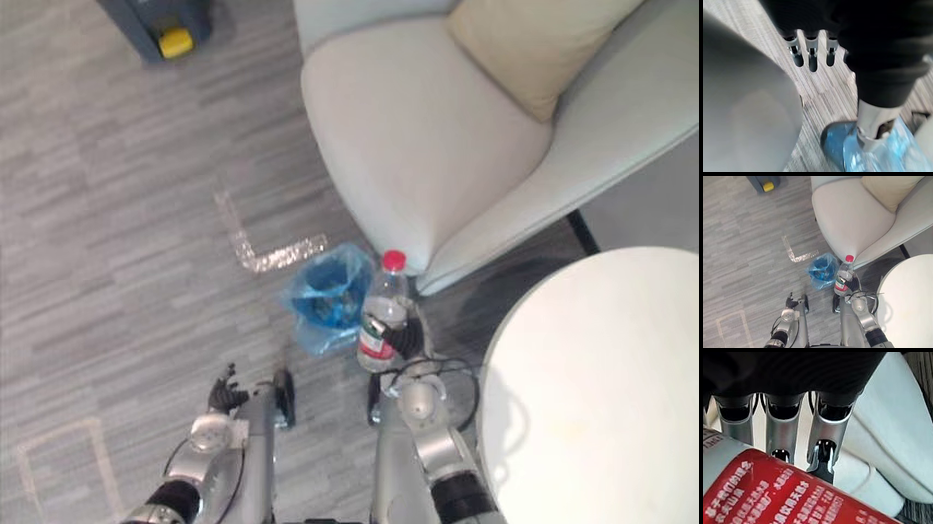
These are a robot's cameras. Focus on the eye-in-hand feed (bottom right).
Input: Estimate the distance from the camera to the spot at <725, 420>. Reply in plain English.
Output: Estimated at 13 centimeters.
Input: At what distance from the camera does the spot at <875, 421> appear? Reply in plain English.
Output: Estimated at 32 centimeters.
Input: Give the depth of the spot at <831, 398> relative to the camera. Reply in plain English.
Output: Somewhere near 10 centimeters.
